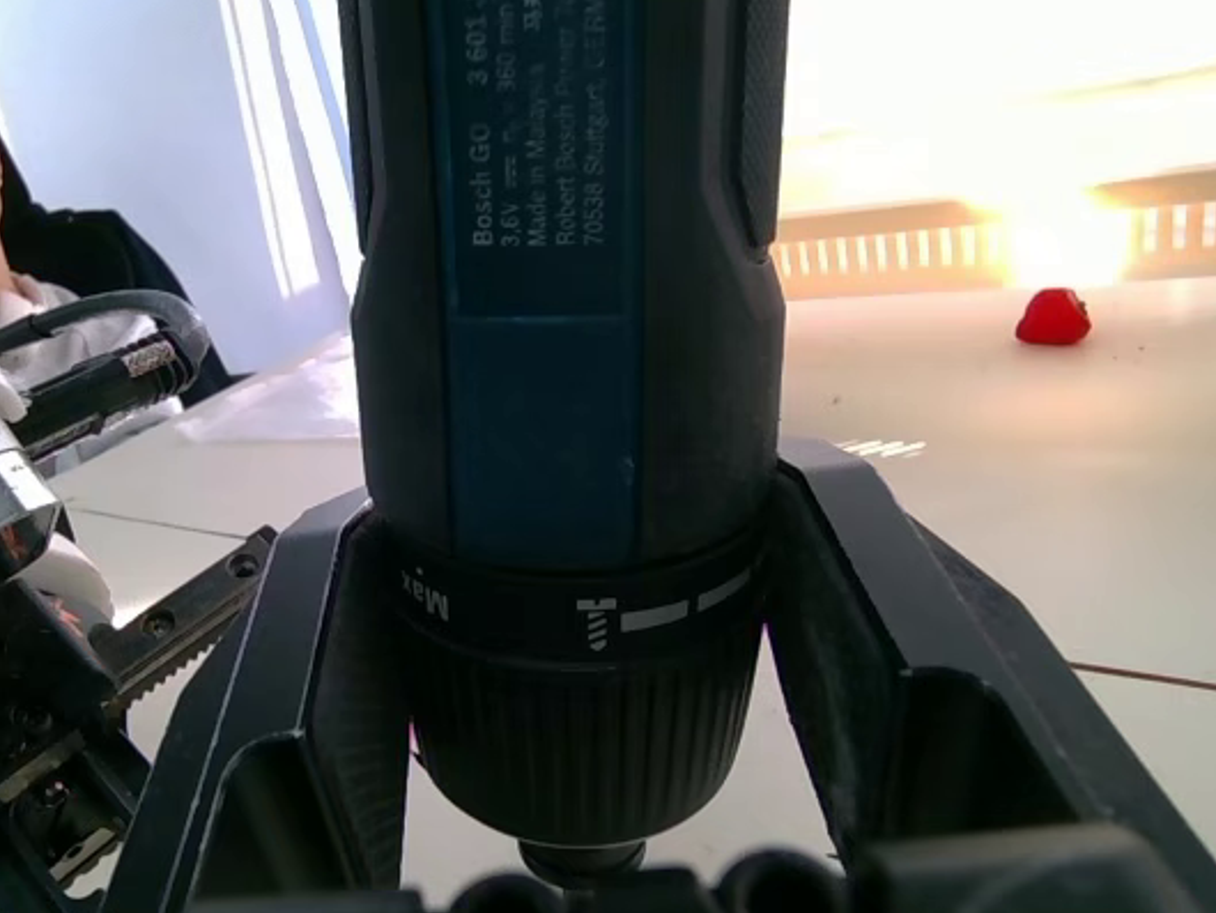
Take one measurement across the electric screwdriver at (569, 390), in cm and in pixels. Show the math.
Actual span: about 3.4 cm
Opposite edges: (359, 390), (778, 390)
Apparent span = 778 - 359 = 419 px
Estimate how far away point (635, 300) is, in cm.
6.5
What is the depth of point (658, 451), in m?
0.069
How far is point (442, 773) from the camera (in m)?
0.091
